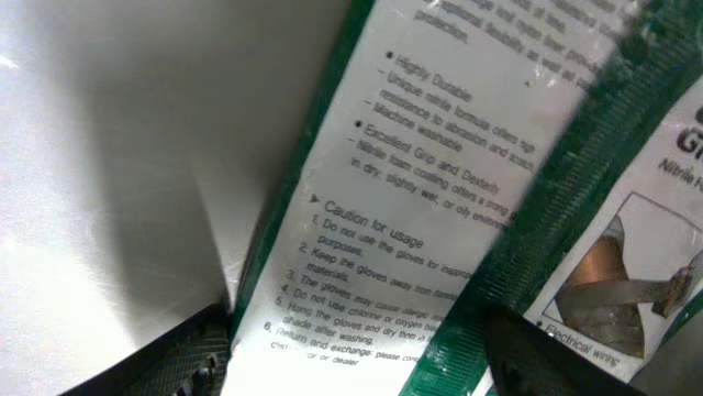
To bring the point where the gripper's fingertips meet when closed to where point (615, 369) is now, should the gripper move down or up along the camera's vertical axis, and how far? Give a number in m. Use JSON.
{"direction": "down", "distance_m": 0.019}

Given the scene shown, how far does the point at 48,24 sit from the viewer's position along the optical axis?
66 millimetres

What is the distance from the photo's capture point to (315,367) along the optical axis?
9.6cm

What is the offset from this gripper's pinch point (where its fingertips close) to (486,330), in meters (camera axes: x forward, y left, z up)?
(0.003, -0.037, -0.003)

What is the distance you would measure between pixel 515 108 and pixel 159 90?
3.03 inches

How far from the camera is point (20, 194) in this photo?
0.074 metres

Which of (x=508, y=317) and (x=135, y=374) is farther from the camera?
(x=508, y=317)

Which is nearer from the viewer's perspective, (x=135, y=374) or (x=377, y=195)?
(x=135, y=374)

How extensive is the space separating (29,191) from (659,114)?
0.473 feet

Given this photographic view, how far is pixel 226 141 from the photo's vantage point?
7.7 centimetres

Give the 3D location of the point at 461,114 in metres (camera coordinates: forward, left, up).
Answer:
(0.080, -0.024, 0.019)

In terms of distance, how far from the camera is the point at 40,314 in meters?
0.082

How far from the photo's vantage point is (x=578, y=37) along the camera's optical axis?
0.079 m

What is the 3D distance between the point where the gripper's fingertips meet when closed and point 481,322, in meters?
0.036

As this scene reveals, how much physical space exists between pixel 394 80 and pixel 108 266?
3.04 inches

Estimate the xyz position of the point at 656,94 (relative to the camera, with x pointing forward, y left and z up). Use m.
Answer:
(0.084, -0.072, 0.025)

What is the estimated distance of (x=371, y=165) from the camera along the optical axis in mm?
81

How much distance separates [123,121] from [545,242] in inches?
4.06

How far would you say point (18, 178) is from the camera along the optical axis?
0.073 m

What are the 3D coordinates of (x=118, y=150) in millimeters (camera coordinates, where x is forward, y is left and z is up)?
(74, 49, 10)

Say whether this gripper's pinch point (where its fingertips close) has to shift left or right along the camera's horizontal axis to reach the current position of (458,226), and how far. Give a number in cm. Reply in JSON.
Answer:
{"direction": "right", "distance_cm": 2.7}

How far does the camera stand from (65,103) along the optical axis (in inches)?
2.77

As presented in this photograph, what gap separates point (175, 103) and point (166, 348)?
1.94 inches

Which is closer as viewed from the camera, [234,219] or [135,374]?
[135,374]

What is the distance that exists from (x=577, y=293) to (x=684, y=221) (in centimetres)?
3.4
